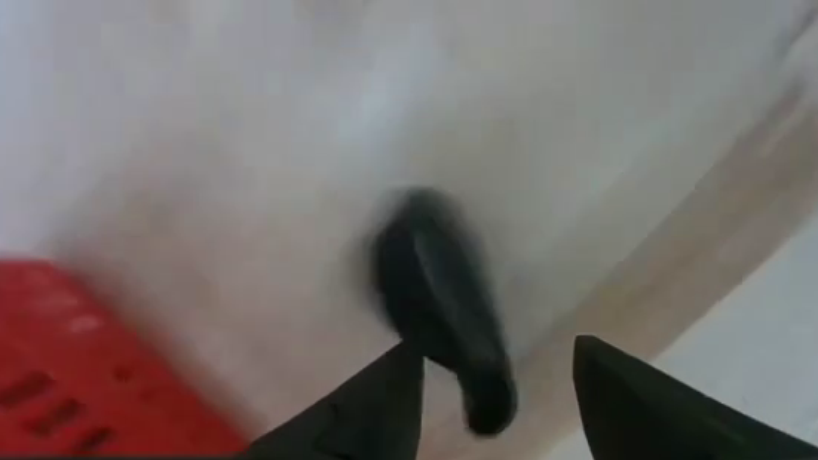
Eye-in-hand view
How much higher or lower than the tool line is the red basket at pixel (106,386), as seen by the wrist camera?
down 0.6 cm

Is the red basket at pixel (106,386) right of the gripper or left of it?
left

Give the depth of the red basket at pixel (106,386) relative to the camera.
about 10.8 cm

